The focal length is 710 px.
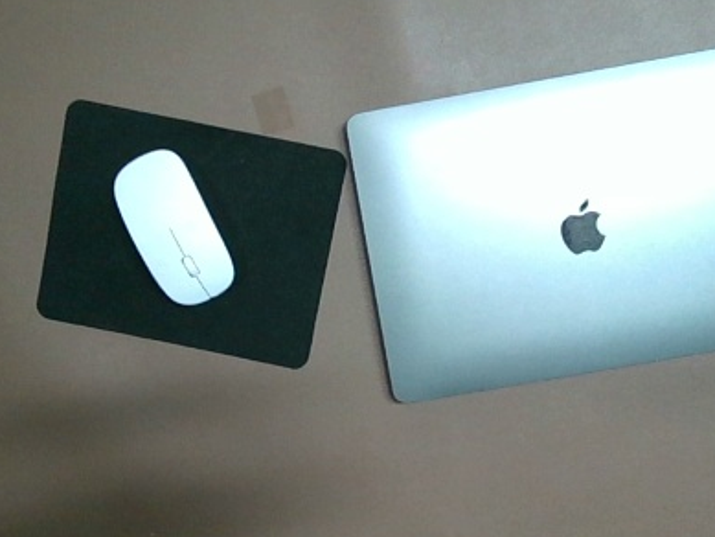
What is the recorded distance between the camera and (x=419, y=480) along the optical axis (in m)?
0.531

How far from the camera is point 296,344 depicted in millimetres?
528

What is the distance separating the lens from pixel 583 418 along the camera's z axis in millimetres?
527

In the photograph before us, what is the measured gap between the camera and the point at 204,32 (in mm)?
518

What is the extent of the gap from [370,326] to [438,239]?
0.263 feet

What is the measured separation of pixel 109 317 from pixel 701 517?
1.551 feet

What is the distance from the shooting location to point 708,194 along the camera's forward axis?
512mm

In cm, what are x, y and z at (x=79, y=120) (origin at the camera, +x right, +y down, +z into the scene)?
(-20.1, -10.7, 52.2)

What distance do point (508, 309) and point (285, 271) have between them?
6.47 inches

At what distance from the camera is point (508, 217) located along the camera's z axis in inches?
20.26

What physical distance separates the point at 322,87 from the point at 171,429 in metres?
0.277

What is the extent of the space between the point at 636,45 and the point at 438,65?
139 millimetres

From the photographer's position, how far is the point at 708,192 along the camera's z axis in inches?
20.17

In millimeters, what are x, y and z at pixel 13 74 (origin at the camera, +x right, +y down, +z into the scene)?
(-249, -140, 521)

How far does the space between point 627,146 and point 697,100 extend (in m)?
0.057

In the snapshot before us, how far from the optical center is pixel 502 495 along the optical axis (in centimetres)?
53.1

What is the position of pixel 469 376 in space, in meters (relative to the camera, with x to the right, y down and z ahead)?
(0.082, 0.080, 0.522)

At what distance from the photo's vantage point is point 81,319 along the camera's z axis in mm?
529
